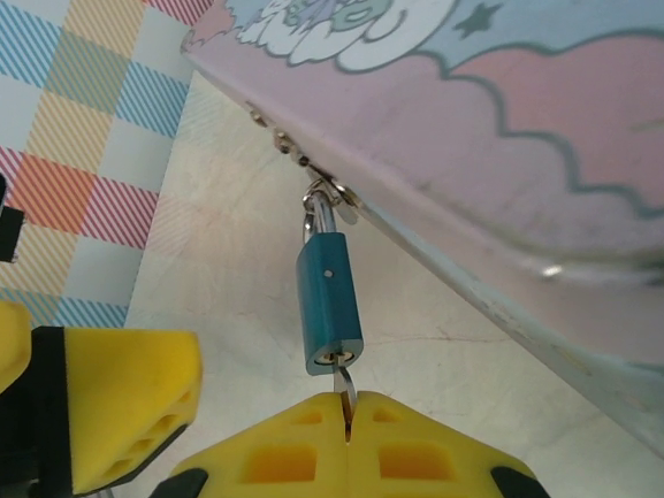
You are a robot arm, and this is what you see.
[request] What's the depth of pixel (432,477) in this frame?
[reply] About 7.2 cm
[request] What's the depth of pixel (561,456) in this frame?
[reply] About 13.3 cm
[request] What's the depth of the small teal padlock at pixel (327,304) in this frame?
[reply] About 9.1 cm
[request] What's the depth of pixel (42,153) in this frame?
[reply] About 60.4 cm
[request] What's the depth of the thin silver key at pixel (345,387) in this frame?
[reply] About 9.0 cm
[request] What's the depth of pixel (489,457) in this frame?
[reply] About 6.6 cm
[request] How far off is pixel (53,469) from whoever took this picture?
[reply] About 15.3 cm
